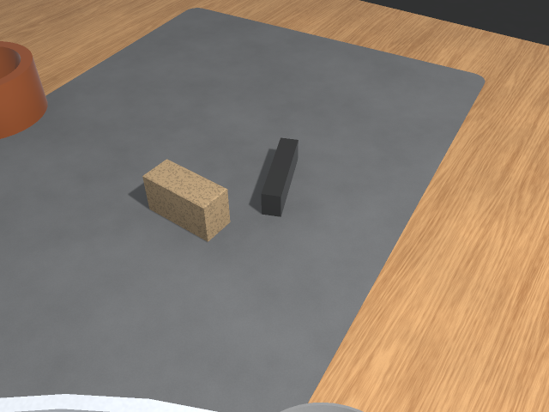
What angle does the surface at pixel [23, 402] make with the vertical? about 90 deg
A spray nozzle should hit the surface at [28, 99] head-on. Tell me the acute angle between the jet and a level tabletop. about 0 deg
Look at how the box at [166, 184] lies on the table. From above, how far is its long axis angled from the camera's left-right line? about 36 deg
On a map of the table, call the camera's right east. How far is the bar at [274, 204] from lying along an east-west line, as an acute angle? about 78 deg
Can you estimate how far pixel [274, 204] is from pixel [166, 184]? about 0.078 m
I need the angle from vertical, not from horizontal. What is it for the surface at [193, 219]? about 0 deg
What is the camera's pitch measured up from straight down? about 48 deg
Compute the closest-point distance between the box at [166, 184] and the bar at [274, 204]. about 0.025 m
